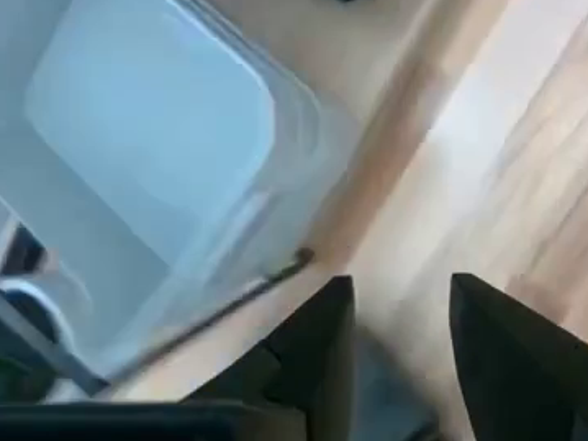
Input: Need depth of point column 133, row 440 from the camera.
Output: Measured from the camera, point column 133, row 440 is 0.037 m away.
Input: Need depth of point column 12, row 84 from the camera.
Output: Measured from the camera, point column 12, row 84 is 0.404 m away.
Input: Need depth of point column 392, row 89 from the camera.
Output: Measured from the camera, point column 392, row 89 is 0.338 m away.
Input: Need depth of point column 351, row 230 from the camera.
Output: Measured from the camera, point column 351, row 230 is 0.357 m away.
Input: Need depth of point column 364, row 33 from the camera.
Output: Measured from the camera, point column 364, row 33 is 0.302 m away.
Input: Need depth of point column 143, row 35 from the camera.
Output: Measured from the camera, point column 143, row 35 is 0.374 m away.
